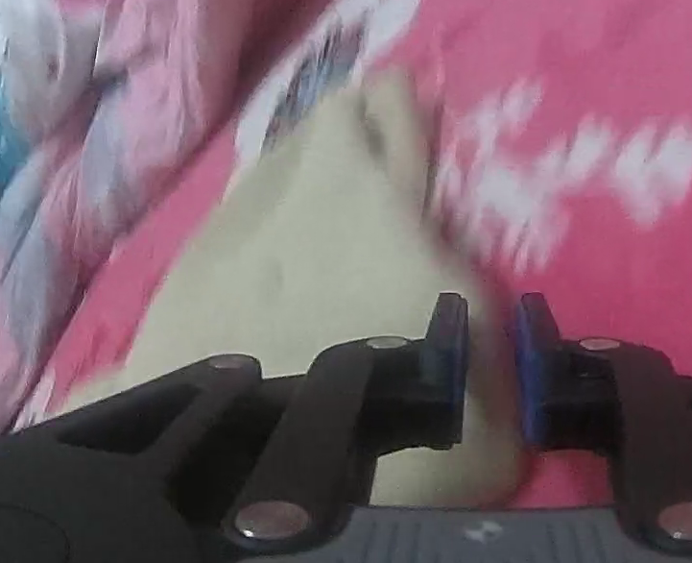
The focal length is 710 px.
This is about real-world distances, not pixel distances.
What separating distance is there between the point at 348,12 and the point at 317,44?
4.1 centimetres

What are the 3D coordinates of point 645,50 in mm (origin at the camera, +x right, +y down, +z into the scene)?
(94, -72, 205)

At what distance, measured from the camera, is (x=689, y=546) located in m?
0.05

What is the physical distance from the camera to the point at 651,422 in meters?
0.07

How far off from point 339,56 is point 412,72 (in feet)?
0.52

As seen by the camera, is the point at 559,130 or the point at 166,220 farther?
the point at 166,220

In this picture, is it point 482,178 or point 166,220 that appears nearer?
point 482,178

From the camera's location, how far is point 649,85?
7.73 inches

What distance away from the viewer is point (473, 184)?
9.86 inches

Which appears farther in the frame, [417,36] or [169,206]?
[169,206]

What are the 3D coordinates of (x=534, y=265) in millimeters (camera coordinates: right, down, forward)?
(53, -4, 201)

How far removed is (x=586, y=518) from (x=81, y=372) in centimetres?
74.1

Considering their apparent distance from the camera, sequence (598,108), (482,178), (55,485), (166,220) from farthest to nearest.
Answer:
(166,220), (482,178), (598,108), (55,485)

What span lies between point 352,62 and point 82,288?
0.60 m

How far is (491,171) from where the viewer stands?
0.803ft

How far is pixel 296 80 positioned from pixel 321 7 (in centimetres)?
10.4

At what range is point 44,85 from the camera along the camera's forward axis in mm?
894

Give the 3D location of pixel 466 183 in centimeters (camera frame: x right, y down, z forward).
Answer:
(4.3, -3.5, 25.4)

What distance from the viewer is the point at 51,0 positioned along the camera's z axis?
2.749 ft

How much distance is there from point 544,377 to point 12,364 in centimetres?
93.1

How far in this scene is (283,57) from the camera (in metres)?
0.64

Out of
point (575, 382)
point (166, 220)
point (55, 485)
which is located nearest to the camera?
point (55, 485)

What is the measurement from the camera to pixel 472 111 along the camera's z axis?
0.933 feet
